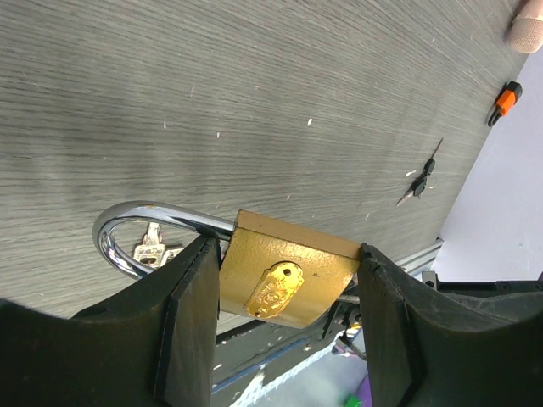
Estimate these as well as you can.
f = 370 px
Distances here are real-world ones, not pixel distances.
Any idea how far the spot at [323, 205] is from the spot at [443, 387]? 0.280 metres
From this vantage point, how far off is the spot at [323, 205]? 0.338 metres
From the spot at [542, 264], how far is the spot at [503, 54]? 0.378 metres
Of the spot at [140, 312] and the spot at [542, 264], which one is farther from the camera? the spot at [542, 264]
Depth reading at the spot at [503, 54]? 0.498 metres
